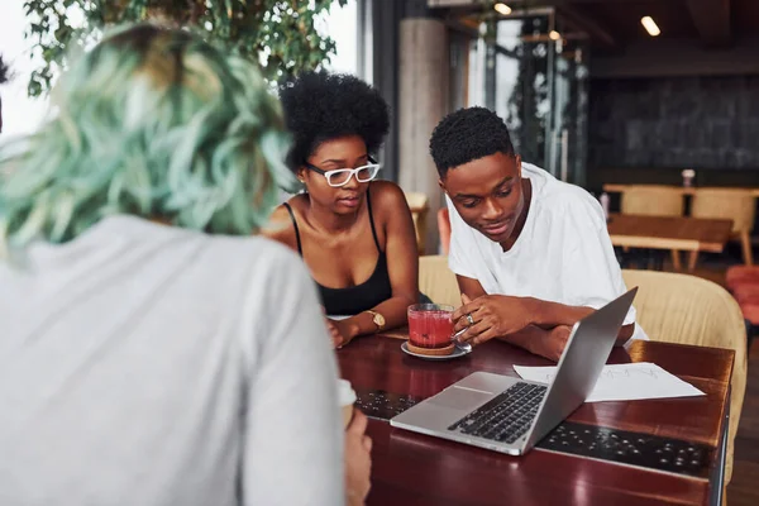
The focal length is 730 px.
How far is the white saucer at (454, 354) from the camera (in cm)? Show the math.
Endpoints: (400, 348), (471, 351)
Physical size ≈ 15.5 cm
Size in the image = sqrt((471 - 400)^2 + (351 - 348)^2) = 71 px
Distance from the camera = focal length * physical size / size in the image = 730 * 15.5 / 71 = 159.4 cm
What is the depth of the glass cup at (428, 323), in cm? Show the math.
Endpoints: (408, 326), (453, 326)
Physical size ≈ 9.9 cm
Size in the image = 453 - 408 = 45 px
Distance from the camera = focal length * physical size / size in the image = 730 * 9.9 / 45 = 160.6 cm
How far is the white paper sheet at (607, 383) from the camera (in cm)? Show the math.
Endpoints: (513, 365), (704, 394)
Physical size ≈ 36.9 cm
Size in the image = sqrt((704 - 513)^2 + (394 - 365)^2) = 193 px
Distance from the camera = focal length * physical size / size in the image = 730 * 36.9 / 193 = 139.6 cm
